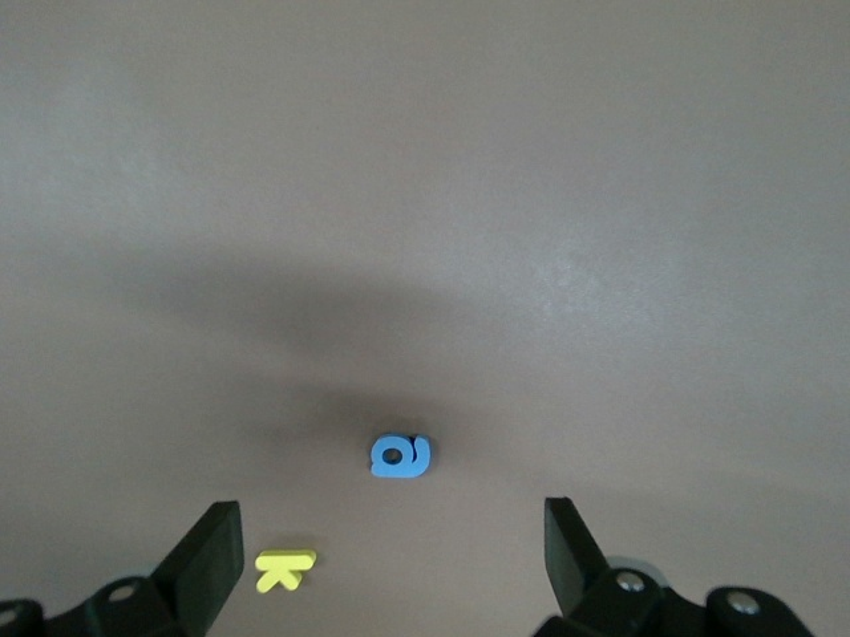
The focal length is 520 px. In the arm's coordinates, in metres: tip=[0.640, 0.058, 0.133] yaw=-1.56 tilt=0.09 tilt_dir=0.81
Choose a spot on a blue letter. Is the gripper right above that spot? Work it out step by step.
Blue letter: at (397, 457)
Going straight down, the gripper lands at: (421, 411)
Gap right in the image ≈ -0.014 m
Gap up in the image ≈ -0.027 m
Image right, in the arm's axes = (cos(yaw), sin(yaw)) = (cos(-1.56), sin(-1.56)) = (0.011, -1.000)
Image up, in the arm's axes = (-sin(yaw), cos(yaw)) = (1.000, 0.011)
Move = gap right × image right + gap up × image up = -0.014 × (0.011, -1.000) + (-0.027) × (1.000, 0.011) = (-0.027, 0.014) m
New position = tip + move = (0.640, 0.058) + (-0.027, 0.014) = (0.613, 0.072) m
Length of the move = √((-0.027)² + 0.014²) = 0.030 m
Lined up (within 0.02 m)? 0.030 ≥ 0.02, so no
